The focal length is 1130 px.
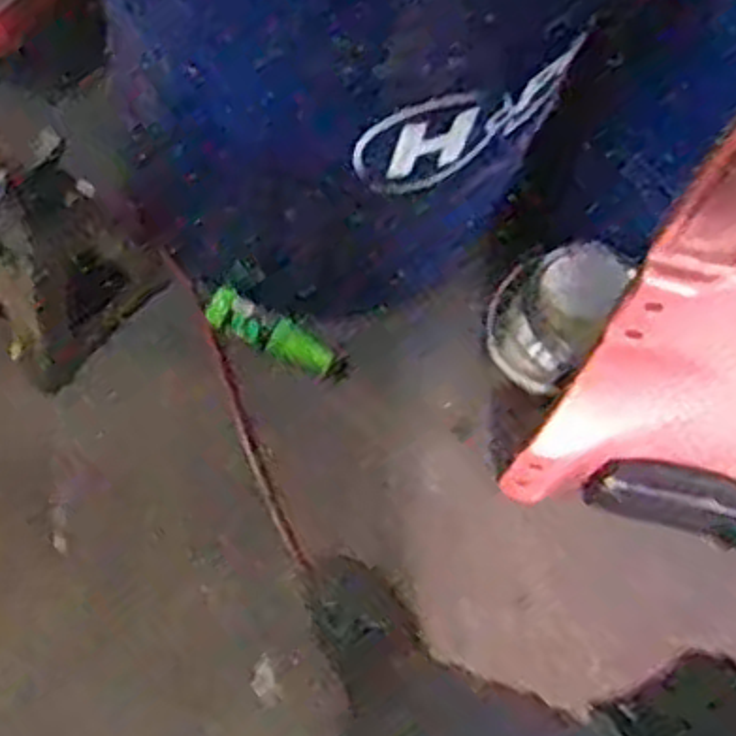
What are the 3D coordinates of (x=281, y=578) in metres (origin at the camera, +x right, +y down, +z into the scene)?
(-0.112, 0.267, 1.429)

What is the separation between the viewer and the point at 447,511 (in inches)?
59.81

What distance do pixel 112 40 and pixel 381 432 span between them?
60.8 centimetres

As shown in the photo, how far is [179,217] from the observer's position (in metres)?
1.472

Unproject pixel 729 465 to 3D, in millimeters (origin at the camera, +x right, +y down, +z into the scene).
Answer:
(398, 112, 1375)

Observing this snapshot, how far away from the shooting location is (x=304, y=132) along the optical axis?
1425 millimetres

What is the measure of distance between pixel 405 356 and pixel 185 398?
0.970 ft

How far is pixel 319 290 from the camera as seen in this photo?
59.28 inches

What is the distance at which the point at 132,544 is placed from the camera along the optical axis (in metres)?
1.442

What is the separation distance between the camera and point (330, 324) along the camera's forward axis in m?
1.517

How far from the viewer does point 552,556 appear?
1.539 metres

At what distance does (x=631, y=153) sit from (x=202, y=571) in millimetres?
710

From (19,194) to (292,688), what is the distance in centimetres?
71.8

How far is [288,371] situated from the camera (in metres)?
1.510

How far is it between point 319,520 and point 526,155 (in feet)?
1.675

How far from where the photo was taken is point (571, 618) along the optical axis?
1513 mm

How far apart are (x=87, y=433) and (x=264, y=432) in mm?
235

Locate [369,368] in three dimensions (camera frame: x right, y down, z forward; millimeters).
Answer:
(-3, 1, 1526)
